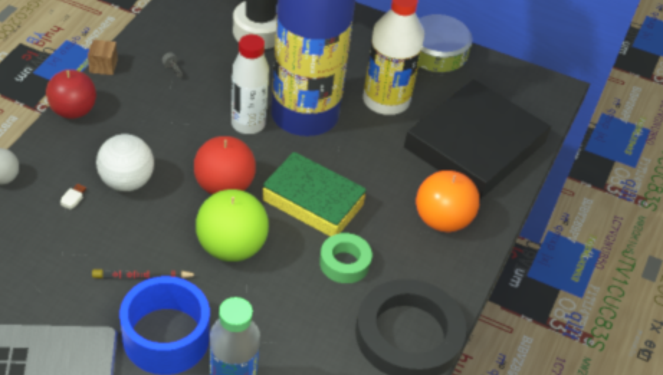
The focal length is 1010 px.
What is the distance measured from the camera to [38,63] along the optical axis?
87.24 inches

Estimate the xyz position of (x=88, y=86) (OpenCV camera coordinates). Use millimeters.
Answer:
(-299, -125, 1231)

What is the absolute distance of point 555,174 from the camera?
1864mm

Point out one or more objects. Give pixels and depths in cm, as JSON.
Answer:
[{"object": "ball", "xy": [0, 165], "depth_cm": 114.5}, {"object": "pencil", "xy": [140, 273], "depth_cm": 109.6}, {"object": "bottle", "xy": [233, 354], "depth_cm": 93.6}]

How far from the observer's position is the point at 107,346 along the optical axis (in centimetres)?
102.6

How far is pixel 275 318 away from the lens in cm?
108.5

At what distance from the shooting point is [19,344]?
3.338 feet

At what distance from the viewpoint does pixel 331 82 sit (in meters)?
1.218

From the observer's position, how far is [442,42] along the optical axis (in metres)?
1.361

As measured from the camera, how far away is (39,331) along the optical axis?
1.030 meters

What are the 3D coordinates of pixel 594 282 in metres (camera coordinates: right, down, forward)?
(0.493, 0.180, 1.949)
